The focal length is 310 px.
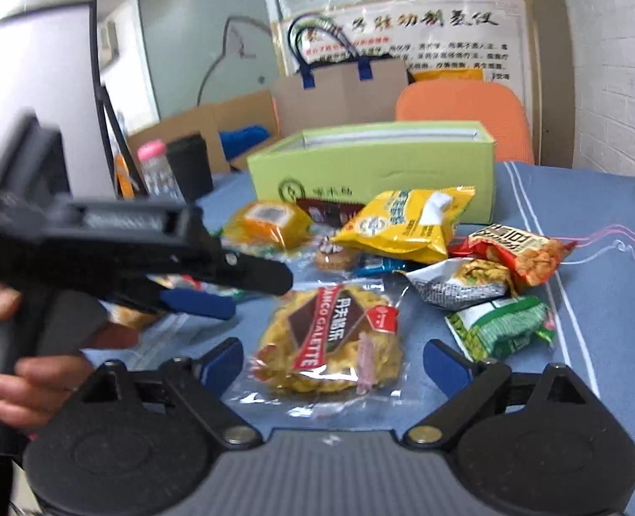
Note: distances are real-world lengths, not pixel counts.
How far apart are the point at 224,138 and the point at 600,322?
1.086 m

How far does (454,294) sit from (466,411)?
0.130 meters

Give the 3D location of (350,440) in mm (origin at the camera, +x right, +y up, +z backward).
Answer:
(6, -35, -54)

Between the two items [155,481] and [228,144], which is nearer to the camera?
[155,481]

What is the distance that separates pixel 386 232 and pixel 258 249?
0.523 feet

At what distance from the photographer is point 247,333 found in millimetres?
235

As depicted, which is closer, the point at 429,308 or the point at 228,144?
the point at 429,308

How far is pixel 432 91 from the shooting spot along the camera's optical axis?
27.54 inches

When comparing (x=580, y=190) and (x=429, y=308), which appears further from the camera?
(x=580, y=190)

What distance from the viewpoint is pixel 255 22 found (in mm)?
1053

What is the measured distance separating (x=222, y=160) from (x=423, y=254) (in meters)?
0.640

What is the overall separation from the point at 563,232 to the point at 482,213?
3.87 inches

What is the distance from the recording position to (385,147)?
11.94 inches

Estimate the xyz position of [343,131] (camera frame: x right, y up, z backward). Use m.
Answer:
(0.039, 0.195, -0.462)

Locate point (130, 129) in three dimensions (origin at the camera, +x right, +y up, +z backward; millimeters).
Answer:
(-1212, 827, -1658)

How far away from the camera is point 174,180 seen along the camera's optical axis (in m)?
0.629

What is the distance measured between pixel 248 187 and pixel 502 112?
0.639m

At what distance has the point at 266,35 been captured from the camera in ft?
3.545

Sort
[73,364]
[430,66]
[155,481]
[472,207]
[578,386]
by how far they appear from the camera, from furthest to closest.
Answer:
[430,66] → [472,207] → [73,364] → [578,386] → [155,481]

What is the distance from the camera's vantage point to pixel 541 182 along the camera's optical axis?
1.237 feet

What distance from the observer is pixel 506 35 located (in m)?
0.723

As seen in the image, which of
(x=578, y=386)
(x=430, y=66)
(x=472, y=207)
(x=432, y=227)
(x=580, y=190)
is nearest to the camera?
(x=578, y=386)

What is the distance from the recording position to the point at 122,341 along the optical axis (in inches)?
6.18
